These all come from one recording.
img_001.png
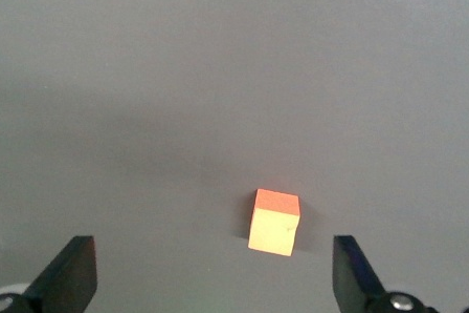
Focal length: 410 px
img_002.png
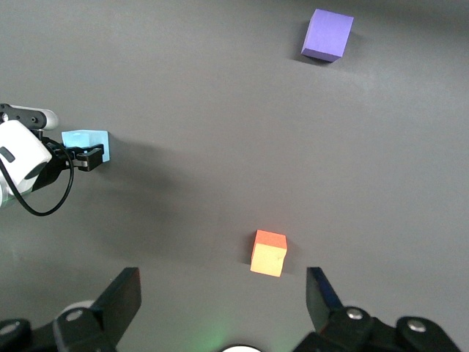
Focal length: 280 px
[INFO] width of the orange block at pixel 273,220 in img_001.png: 6.3 cm
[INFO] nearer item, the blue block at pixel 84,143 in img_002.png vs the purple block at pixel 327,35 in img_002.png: the purple block
